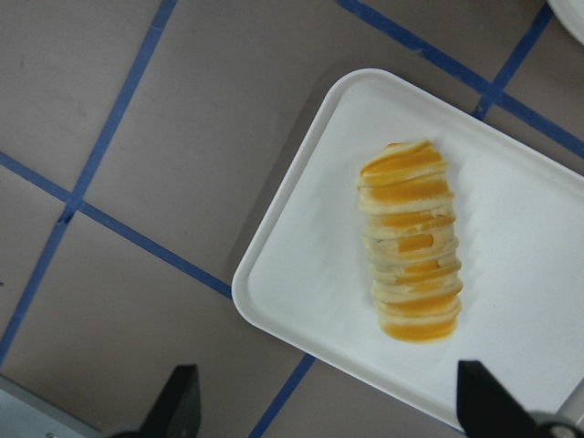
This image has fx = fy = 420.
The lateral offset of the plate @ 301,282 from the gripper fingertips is 0.6cm to the left.
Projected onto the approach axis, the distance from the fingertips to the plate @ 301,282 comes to 18.7cm.
